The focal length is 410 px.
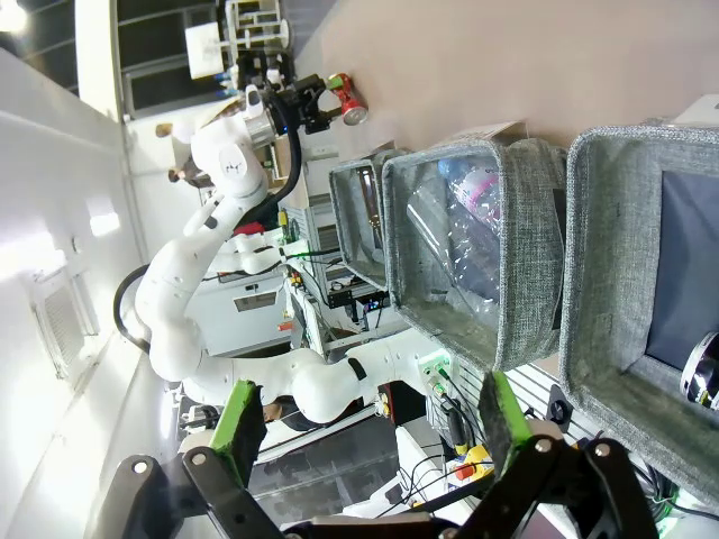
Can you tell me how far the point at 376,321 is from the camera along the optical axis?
8.003 feet

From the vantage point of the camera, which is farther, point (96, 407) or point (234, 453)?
point (96, 407)

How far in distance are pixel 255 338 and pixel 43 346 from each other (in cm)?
325.9

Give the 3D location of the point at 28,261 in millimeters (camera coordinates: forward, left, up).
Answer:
(2076, 2218, 106)

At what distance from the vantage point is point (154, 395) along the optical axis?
3.801 metres

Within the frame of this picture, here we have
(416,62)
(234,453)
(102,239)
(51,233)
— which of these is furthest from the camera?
(102,239)

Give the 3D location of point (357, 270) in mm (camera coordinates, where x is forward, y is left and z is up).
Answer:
(839, 5, 14)

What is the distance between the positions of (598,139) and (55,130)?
13.358 ft

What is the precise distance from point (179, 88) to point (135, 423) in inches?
167.63

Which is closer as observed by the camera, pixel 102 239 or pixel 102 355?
pixel 102 355

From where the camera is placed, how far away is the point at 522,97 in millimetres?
380

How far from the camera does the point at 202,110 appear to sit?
4931mm

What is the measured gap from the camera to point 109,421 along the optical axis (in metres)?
2.618

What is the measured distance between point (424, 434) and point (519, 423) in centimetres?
124.1

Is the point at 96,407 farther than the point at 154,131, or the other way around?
the point at 154,131

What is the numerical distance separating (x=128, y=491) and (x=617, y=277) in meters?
0.363

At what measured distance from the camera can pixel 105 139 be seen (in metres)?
4.149

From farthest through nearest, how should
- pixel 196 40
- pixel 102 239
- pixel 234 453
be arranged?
pixel 196 40, pixel 102 239, pixel 234 453

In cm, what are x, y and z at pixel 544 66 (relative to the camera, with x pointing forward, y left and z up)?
(33.6, -18.2, 20.7)

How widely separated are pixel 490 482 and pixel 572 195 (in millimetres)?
602

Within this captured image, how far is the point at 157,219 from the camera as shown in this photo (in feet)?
16.764

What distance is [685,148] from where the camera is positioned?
8.34 inches

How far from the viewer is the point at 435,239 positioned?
600 millimetres
